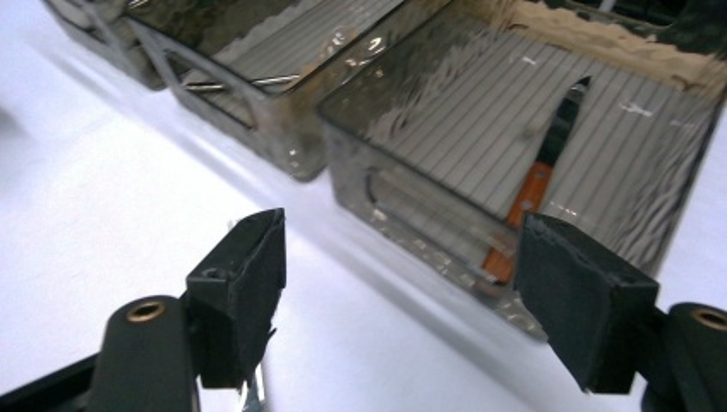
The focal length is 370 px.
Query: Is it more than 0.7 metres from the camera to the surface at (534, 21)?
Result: No.
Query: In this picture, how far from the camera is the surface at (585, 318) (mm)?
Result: Approximately 72 millimetres.
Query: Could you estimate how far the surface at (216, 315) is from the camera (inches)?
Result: Somewhere near 2.6 inches.
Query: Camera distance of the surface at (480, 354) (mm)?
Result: 186 millimetres or so.
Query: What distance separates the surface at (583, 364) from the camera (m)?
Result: That's 0.072 metres.
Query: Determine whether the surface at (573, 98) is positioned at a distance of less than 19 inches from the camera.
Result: Yes.
